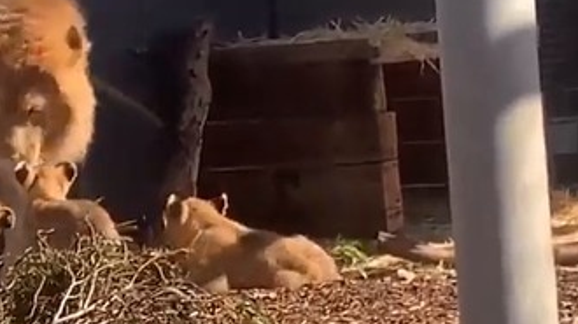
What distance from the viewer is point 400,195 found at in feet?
28.5

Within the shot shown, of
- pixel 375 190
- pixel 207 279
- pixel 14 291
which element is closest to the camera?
pixel 14 291

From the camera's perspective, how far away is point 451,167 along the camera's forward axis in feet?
9.54

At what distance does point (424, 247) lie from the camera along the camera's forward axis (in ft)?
24.8

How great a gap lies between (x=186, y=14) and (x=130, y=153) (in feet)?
3.00

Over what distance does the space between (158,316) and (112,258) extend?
1.11ft

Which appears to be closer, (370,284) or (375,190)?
(370,284)

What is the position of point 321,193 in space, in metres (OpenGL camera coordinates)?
(0.16, -0.16, -8.68)

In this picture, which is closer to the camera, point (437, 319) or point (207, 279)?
point (437, 319)

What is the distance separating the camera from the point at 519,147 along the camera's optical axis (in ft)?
9.33

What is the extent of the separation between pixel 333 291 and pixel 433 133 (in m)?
3.24

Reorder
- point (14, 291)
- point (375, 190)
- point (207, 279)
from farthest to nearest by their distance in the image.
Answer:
point (375, 190) > point (207, 279) > point (14, 291)

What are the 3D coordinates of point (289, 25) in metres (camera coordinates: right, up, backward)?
(0.00, 0.81, -10.09)

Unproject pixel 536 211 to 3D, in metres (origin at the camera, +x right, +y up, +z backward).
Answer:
(0.42, -0.08, -2.87)

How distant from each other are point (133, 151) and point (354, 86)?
4.18 feet

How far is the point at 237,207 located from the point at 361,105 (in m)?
0.89

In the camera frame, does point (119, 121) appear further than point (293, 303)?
Yes

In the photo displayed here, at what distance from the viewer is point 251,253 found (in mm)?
6857

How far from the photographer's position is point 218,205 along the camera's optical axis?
8.11 m

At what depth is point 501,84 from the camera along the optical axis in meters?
2.83

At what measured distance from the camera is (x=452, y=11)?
283 centimetres

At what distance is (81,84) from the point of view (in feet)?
24.4

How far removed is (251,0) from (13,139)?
2.93m
